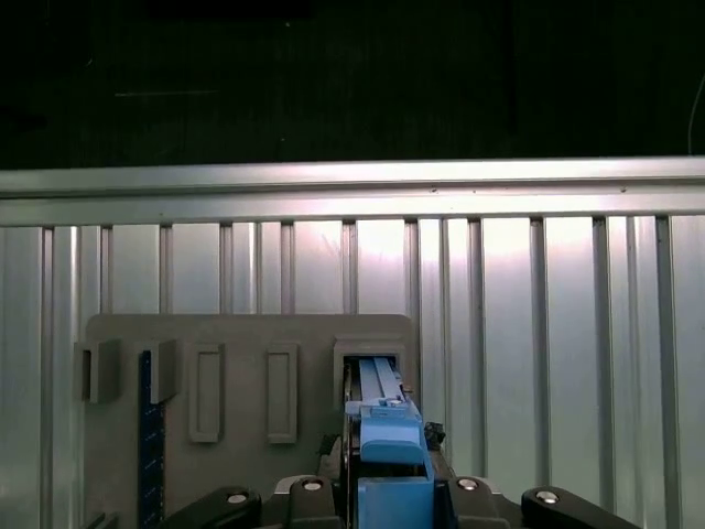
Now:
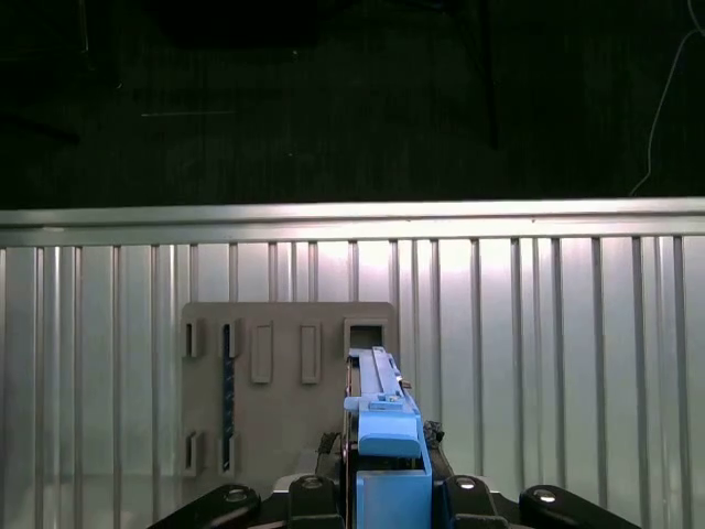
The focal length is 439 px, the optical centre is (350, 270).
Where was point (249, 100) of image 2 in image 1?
[236, 78]
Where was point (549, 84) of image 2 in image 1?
[576, 59]
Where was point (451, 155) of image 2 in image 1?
[465, 140]
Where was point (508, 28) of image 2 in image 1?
out of view
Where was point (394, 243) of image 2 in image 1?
[413, 224]
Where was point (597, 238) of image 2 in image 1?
out of view
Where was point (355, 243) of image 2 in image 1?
[352, 223]
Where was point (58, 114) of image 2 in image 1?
[21, 94]
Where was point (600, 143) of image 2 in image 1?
[636, 126]
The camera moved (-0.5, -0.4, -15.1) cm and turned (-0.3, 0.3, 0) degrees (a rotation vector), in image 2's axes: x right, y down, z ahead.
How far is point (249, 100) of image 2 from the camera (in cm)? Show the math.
In image 1: (236, 78)
Lens distortion: small
Corrected for the turn = (236, 78) rotated by (0.3, -0.3, 0) degrees = (233, 75)
Parallax in y = 75 - 100 = -25 px
Pixels from centre = 75 - 270 = -195 px
Depth = (focal length · move down - pixels from centre · move ahead) / parallax = (439 · (-0.4) - (-195) · (-15.1)) / (-25) = (-175.6 - 2944.5) / (-25) = -3120.1 / (-25) = 124.8 cm
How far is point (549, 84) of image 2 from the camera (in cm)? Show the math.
In image 1: (576, 59)
Lens distortion: small
Corrected for the turn = (576, 59) rotated by (0.3, -0.3, 0) degrees = (574, 57)
Parallax in y = 57 - 84 = -27 px
Pixels from centre = 57 - 270 = -213 px
Depth = (focal length · move down - pixels from centre · move ahead) / parallax = (439 · (-0.4) - (-213) · (-15.1)) / (-27) = (-175.6 - 3216.3) / (-27) = -3391.9 / (-27) = 125.6 cm
